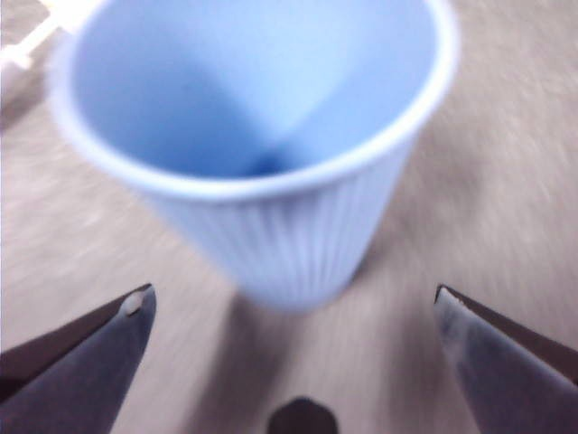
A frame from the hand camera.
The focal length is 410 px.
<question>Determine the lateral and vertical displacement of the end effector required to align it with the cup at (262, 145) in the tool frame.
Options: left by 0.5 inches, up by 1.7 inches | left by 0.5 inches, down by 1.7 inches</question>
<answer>left by 0.5 inches, up by 1.7 inches</answer>
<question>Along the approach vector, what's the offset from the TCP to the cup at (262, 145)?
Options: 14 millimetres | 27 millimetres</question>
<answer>27 millimetres</answer>
